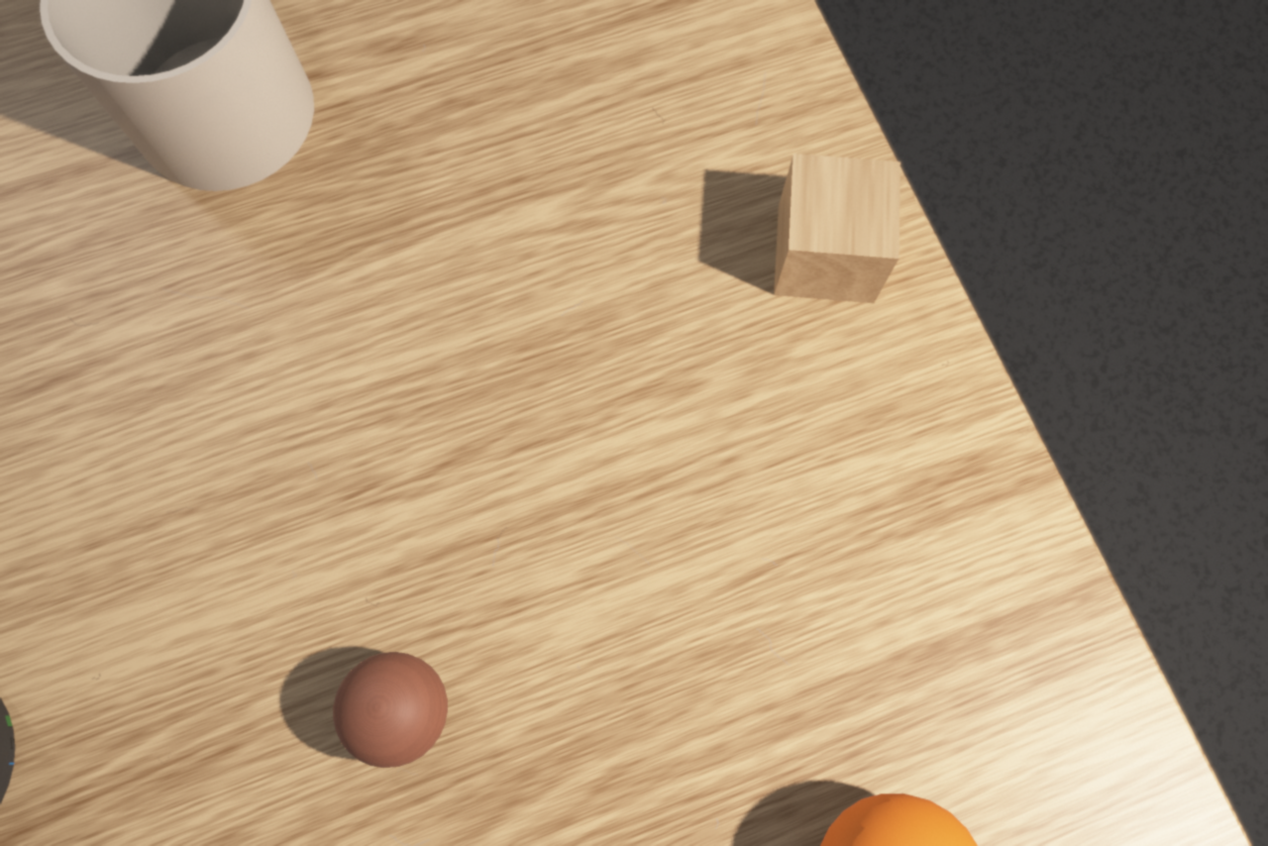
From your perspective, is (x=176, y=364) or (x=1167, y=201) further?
(x=1167, y=201)

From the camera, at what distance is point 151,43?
0.478 metres

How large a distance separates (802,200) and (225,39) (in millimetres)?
240

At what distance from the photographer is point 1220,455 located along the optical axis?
1210 mm

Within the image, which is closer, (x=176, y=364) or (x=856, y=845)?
(x=856, y=845)

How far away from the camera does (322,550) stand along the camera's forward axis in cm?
42.7

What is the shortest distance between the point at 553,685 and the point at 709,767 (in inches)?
2.74

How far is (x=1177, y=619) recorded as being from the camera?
115.3 centimetres

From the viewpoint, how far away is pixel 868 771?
1.319 ft

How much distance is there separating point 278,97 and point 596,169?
0.144 metres

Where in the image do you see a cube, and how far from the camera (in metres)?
[837,228], 0.422 metres

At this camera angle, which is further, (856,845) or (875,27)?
(875,27)

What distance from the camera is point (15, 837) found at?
1.291 ft

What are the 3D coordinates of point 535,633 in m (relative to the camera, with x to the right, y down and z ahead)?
(-0.040, 0.086, 0.417)

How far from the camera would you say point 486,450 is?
440 millimetres

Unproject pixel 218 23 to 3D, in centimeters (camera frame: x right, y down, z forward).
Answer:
(-19.8, -19.0, 48.7)

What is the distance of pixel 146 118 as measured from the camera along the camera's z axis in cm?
42.1

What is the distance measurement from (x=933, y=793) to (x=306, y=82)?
416 millimetres
